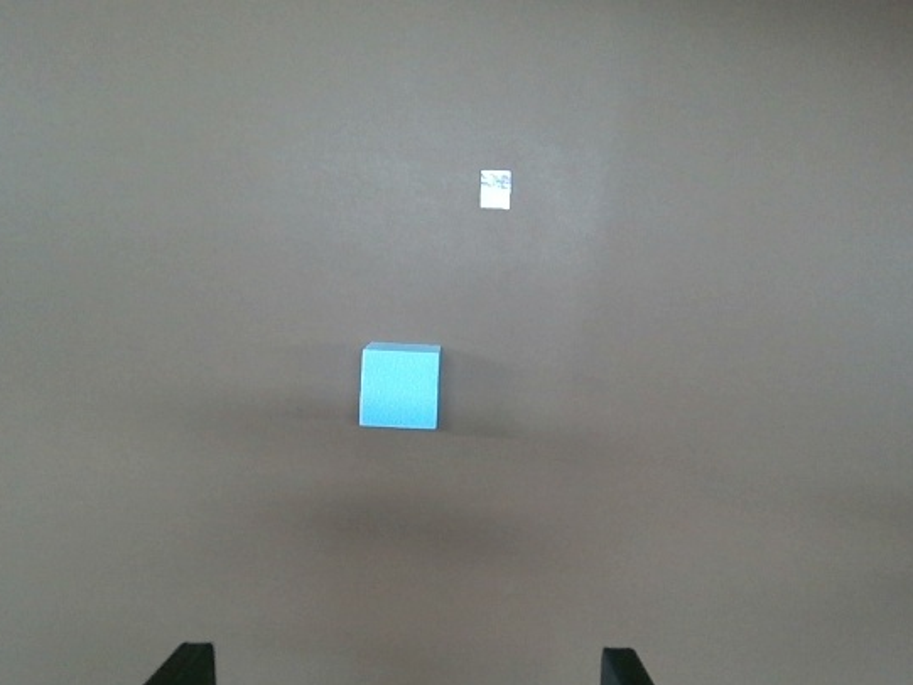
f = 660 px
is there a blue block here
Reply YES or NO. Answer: YES
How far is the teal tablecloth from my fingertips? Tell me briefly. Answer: There isn't a teal tablecloth in this view.
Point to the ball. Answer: I don't see any ball in this image.
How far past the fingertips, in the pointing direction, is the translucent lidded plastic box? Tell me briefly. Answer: The camera can't see the translucent lidded plastic box from here.
